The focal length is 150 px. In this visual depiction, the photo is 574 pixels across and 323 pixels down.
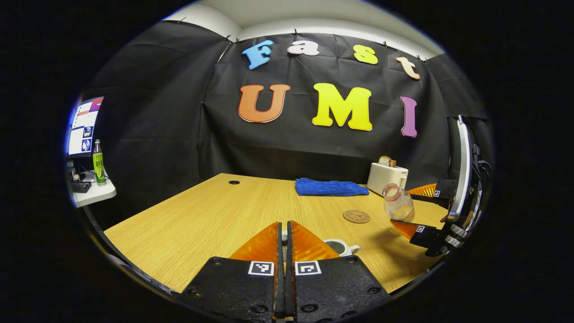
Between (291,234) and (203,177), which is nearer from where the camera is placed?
(291,234)

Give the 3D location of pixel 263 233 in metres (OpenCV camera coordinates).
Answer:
(-0.022, 0.078, 0.121)

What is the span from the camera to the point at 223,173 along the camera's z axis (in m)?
0.789

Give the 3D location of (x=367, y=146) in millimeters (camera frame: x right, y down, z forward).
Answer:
(435, -98, 667)

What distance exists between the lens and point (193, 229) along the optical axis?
0.725ft

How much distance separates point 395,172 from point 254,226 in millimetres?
574

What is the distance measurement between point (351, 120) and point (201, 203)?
0.781 m

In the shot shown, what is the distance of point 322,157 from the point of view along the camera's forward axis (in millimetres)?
705

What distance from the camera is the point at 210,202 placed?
0.373 meters

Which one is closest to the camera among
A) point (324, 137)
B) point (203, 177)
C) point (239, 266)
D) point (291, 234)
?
point (239, 266)

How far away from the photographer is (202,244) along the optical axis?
0.186 metres

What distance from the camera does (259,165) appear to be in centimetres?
74.8

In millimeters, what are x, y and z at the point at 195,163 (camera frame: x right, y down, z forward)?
(-546, 0, 729)

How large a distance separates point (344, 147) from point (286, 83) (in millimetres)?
539

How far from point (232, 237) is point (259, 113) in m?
0.697

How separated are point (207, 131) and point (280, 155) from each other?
489mm

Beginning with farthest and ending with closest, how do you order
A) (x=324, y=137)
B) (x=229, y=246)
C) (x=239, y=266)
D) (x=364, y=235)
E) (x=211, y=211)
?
1. (x=324, y=137)
2. (x=211, y=211)
3. (x=364, y=235)
4. (x=229, y=246)
5. (x=239, y=266)

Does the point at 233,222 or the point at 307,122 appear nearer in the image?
the point at 233,222

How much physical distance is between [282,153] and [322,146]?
208mm

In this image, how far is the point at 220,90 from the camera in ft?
2.382

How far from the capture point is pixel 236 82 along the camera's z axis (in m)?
0.738

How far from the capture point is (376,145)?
658mm

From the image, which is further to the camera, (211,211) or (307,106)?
(307,106)
